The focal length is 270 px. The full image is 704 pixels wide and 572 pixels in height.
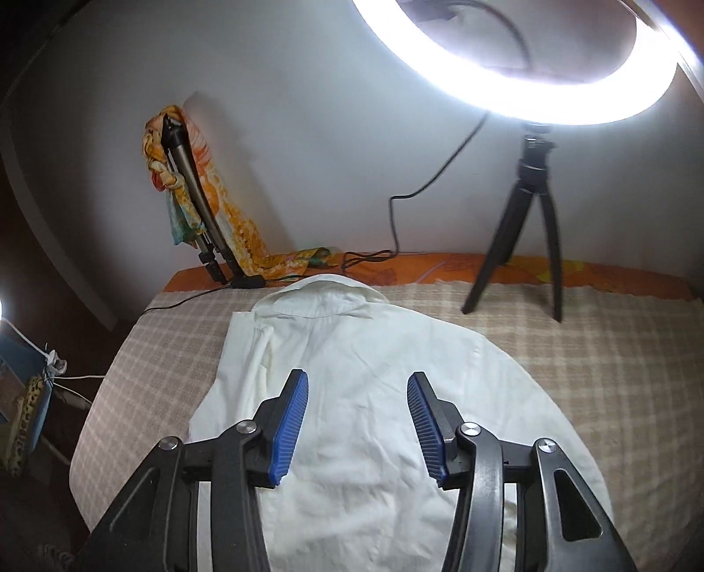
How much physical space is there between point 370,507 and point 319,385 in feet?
0.440

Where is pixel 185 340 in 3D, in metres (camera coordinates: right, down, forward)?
(-0.277, 0.062, 0.376)

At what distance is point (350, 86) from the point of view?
0.214 meters

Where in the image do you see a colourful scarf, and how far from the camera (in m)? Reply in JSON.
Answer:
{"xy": [211, 189], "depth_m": 0.330}

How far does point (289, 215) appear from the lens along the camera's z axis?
1.236 feet

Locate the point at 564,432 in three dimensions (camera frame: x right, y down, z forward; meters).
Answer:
(0.182, 0.114, 0.167)

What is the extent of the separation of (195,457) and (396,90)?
0.305 meters

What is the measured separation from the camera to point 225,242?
0.383 m

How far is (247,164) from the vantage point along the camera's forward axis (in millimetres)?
321

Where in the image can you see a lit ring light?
(528, 88)

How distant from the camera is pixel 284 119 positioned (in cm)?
26.0

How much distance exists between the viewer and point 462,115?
206mm

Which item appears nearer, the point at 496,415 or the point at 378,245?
the point at 496,415

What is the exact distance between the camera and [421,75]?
18.6 cm

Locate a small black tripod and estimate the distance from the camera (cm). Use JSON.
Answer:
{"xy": [533, 174], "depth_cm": 16.9}

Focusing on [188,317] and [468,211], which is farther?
[188,317]

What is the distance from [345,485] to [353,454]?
30 millimetres

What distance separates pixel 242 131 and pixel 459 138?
263 millimetres

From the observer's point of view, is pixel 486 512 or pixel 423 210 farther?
pixel 423 210

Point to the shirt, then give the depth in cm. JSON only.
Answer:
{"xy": [352, 396], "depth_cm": 25.3}

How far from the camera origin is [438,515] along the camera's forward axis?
15.8cm
